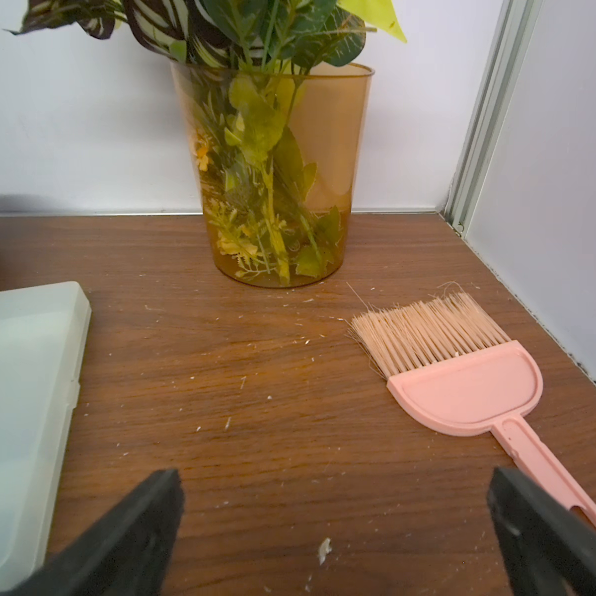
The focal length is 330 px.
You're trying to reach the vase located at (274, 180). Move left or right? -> The answer is left.
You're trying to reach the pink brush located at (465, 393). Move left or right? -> The answer is right.
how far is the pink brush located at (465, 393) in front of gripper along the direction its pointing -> Approximately 12.0 cm.
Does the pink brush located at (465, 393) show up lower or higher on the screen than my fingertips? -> In the 2D image, the pink brush located at (465, 393) appears higher than the fingertips.
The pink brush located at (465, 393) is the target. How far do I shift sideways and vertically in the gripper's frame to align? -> It's 10.1 cm to the right and 7.1 cm down.
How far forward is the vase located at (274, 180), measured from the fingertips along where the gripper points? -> The vase located at (274, 180) is 22.2 cm ahead.
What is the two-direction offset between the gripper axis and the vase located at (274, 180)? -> Aligning the claw with the vase located at (274, 180) in the gripper's frame takes 3.8 cm to the left and 4.7 cm up.
